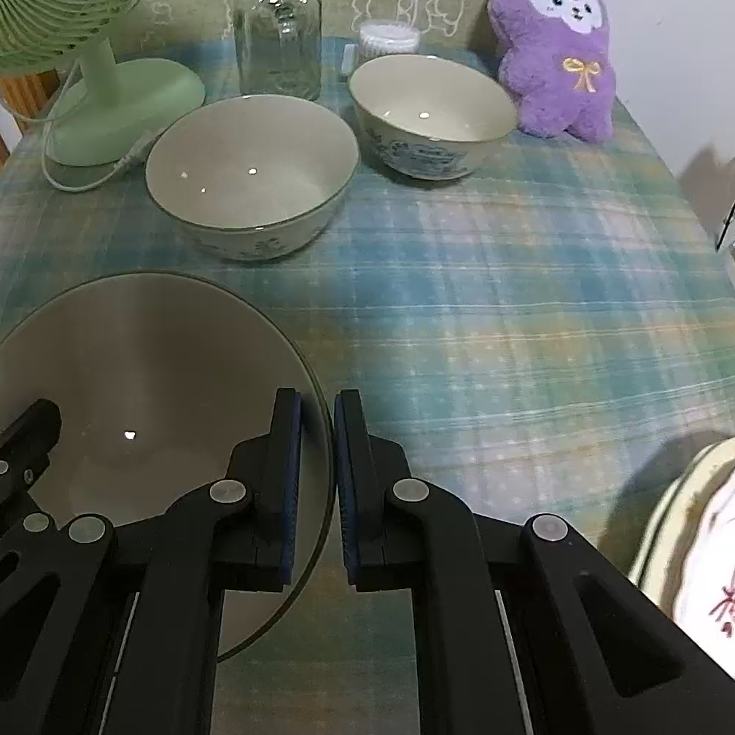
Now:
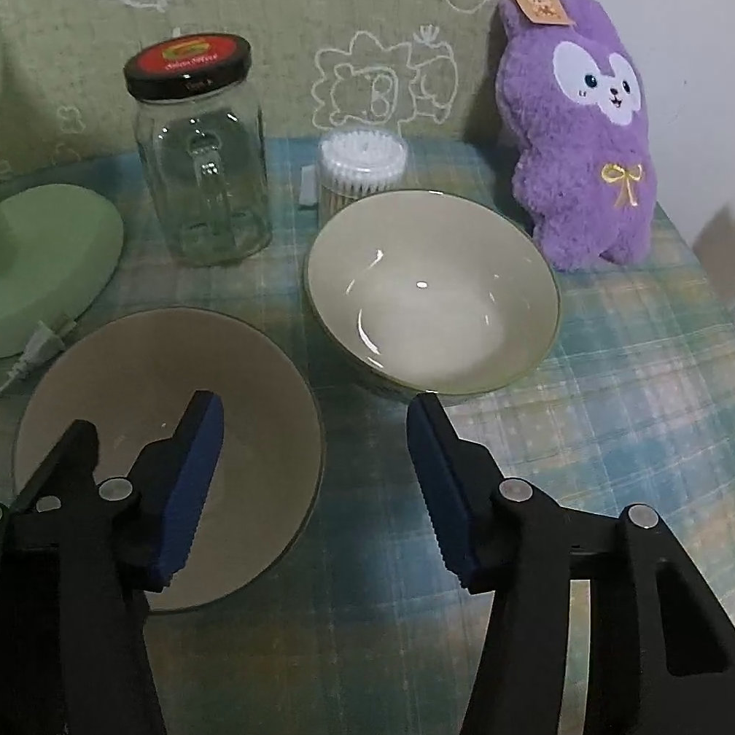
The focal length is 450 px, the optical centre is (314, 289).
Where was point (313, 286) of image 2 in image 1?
[354, 90]
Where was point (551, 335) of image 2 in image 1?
[509, 129]
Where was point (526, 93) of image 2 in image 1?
[509, 8]
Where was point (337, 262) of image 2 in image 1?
[369, 87]
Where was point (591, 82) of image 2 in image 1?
[557, 2]
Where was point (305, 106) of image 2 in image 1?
[347, 14]
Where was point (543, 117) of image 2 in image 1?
[521, 24]
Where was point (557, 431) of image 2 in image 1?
[526, 223]
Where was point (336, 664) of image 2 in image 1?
[359, 349]
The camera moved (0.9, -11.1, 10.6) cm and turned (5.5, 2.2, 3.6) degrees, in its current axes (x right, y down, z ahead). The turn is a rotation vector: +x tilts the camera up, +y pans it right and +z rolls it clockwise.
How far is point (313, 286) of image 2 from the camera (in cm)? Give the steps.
Match in image 1: (354, 90)
Lens distortion: too large to triangulate
Depth by eye ≈ 20.2 cm
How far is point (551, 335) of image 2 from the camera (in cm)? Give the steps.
Match in image 1: (509, 129)
Lens distortion: too large to triangulate
Depth by eye ≈ 18.2 cm
